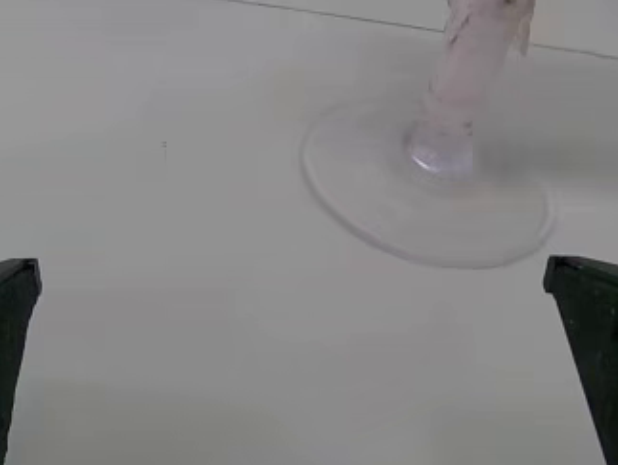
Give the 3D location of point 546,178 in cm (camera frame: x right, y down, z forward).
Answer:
(6.9, -1.6, 23.1)

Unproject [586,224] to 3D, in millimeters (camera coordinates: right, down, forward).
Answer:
(76, -2, 220)

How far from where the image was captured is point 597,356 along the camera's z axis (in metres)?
0.097

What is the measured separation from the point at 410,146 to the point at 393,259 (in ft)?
0.161

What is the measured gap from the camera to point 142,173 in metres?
0.197

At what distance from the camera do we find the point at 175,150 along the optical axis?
0.207 meters

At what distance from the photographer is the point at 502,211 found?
215 mm

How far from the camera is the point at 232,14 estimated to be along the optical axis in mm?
268

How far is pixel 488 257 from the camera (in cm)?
19.9

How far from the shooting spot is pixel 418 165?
223mm

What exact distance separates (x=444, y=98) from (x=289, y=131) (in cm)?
4.5

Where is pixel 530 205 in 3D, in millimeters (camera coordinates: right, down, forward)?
(61, -8, 220)

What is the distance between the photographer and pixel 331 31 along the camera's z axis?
272 mm

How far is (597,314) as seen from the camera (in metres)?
0.097
